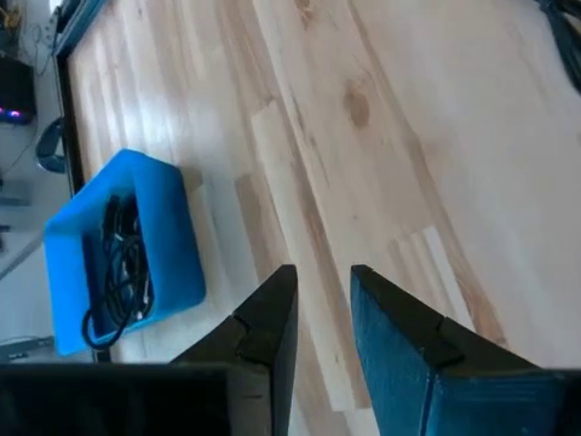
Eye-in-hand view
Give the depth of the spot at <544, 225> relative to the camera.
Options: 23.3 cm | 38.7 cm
23.3 cm
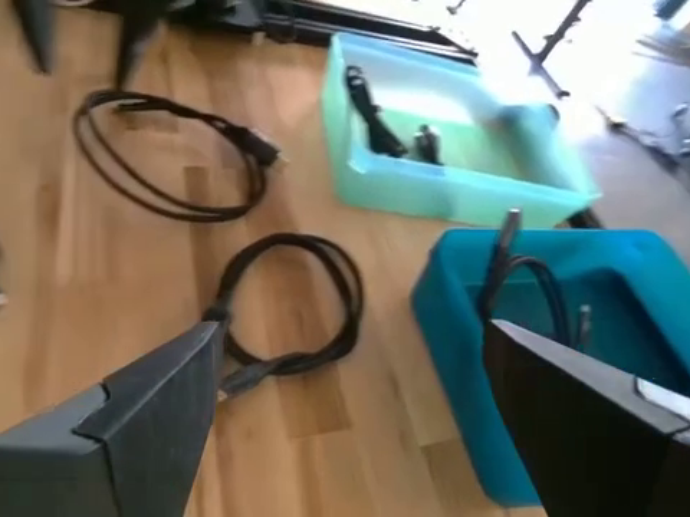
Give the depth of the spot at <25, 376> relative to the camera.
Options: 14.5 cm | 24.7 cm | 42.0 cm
24.7 cm
